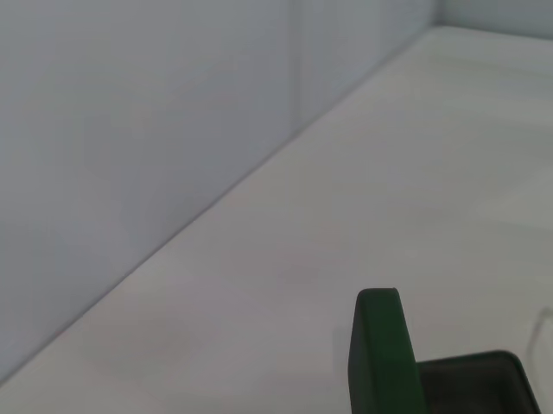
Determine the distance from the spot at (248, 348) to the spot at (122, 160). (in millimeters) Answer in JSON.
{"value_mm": 151}
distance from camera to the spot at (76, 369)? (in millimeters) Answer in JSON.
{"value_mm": 337}
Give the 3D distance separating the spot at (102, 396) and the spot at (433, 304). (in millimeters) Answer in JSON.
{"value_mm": 223}
